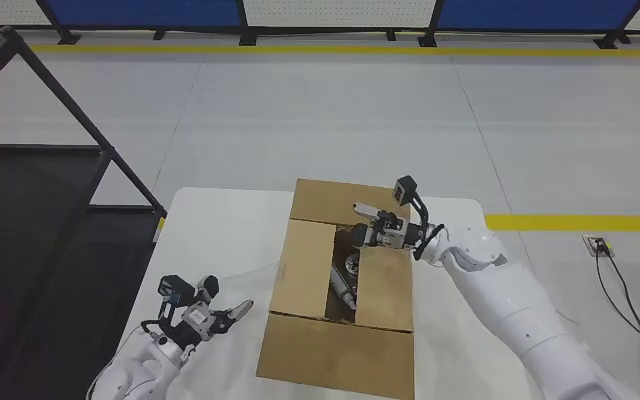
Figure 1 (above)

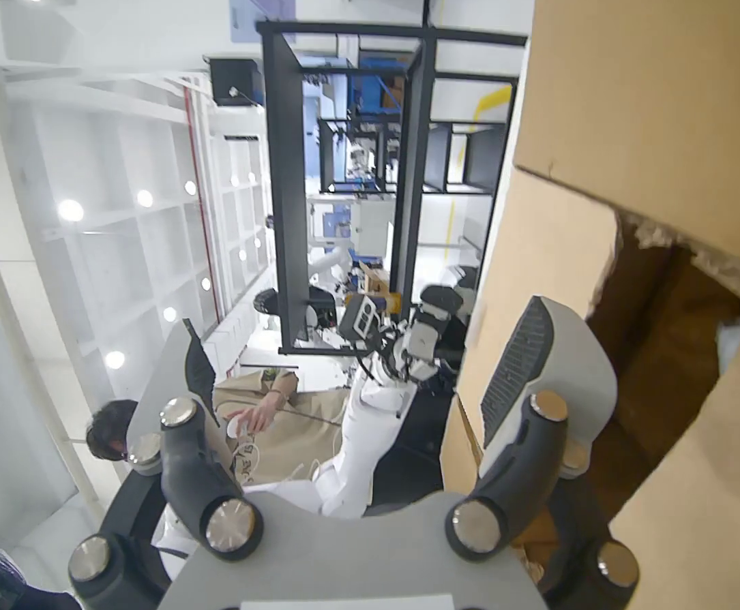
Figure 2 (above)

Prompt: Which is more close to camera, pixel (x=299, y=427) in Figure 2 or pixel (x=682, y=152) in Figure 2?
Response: Pixel (x=682, y=152) in Figure 2.

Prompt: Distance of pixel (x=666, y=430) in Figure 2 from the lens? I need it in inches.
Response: ~10.6 inches.

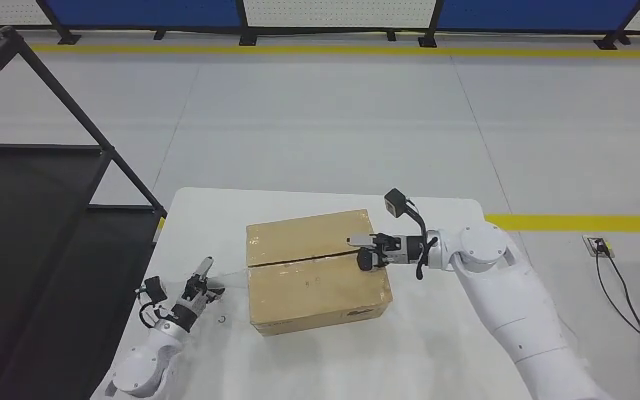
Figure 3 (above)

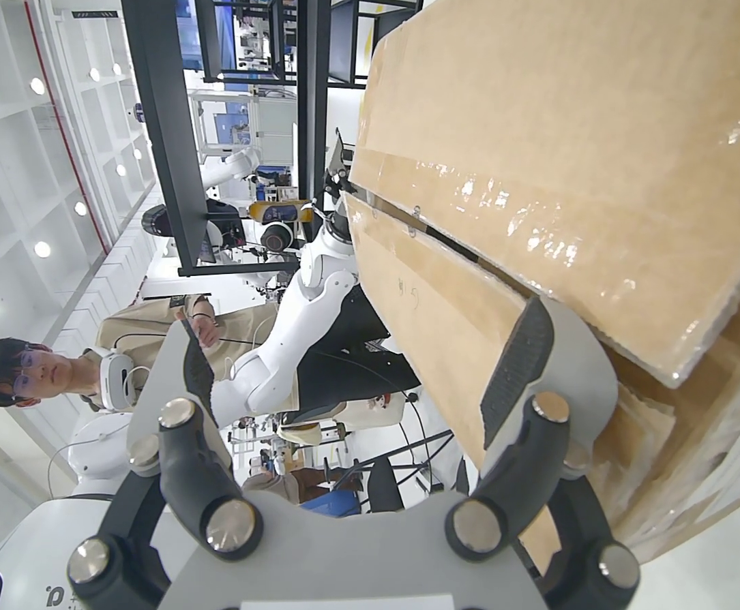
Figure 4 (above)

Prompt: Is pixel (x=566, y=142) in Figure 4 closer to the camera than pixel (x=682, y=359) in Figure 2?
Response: Yes.

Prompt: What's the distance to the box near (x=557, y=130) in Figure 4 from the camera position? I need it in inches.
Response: ~3.6 inches.

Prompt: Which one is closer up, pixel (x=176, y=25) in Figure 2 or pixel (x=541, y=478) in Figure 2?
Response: Pixel (x=541, y=478) in Figure 2.

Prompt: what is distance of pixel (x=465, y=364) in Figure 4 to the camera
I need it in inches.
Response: ~6.6 inches.

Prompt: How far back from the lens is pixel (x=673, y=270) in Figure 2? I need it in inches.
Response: ~10.3 inches.

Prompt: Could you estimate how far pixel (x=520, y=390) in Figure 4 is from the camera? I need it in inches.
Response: ~3.1 inches.

